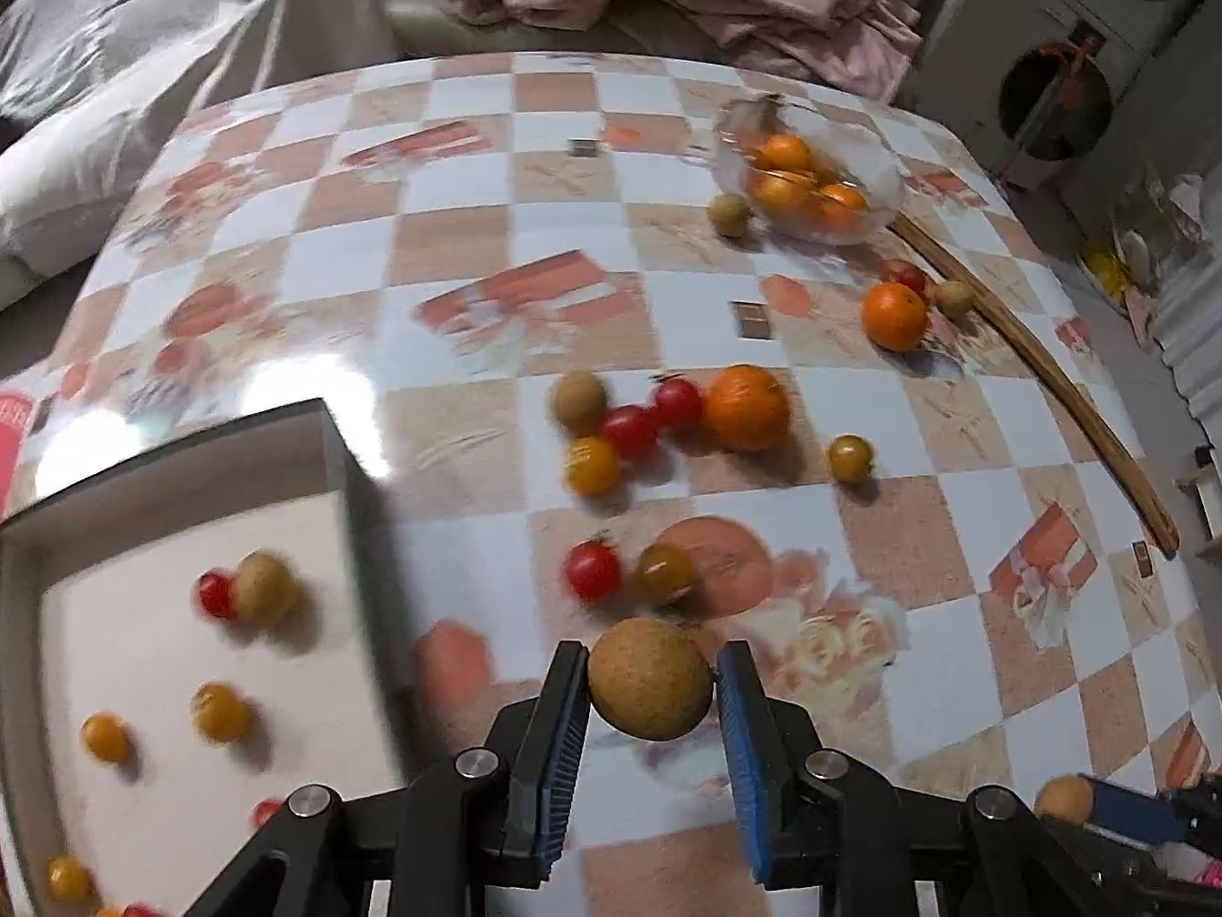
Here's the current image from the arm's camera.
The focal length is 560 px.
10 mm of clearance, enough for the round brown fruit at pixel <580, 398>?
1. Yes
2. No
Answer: 2
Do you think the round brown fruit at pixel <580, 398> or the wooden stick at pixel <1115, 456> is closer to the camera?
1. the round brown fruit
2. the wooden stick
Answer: 1
